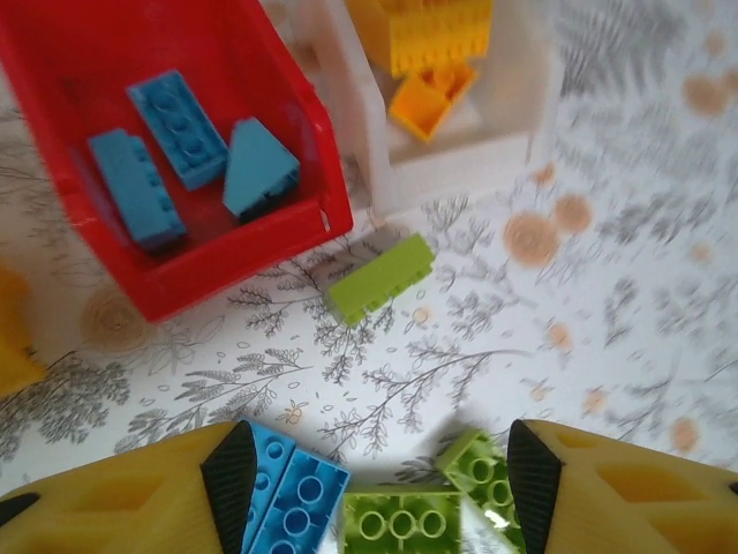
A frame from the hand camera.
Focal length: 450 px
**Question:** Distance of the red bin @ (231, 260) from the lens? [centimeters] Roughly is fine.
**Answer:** 23 centimeters

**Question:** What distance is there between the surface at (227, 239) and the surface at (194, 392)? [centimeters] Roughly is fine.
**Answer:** 9 centimeters

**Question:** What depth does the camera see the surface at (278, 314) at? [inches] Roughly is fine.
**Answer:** 10 inches

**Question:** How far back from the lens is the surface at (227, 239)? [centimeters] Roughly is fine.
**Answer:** 23 centimeters

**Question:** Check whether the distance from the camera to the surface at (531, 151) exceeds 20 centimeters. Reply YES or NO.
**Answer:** YES

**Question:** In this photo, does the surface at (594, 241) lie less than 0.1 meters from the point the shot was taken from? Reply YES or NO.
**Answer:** NO

